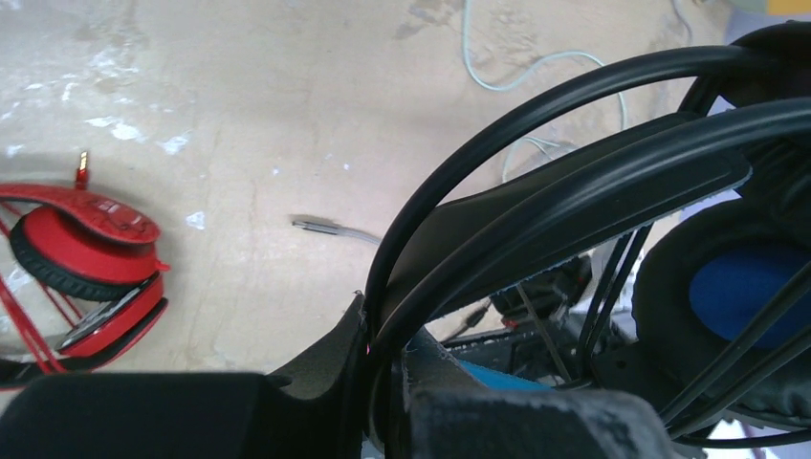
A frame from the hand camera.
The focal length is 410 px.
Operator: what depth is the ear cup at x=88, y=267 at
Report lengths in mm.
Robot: 278 mm
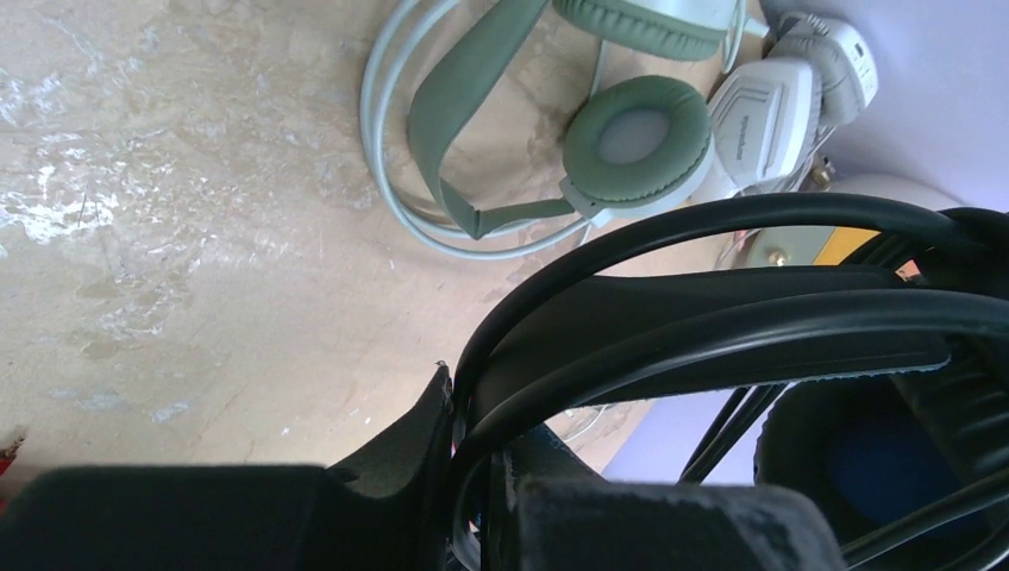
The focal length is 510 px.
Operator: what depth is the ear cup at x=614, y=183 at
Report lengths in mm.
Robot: 336 mm
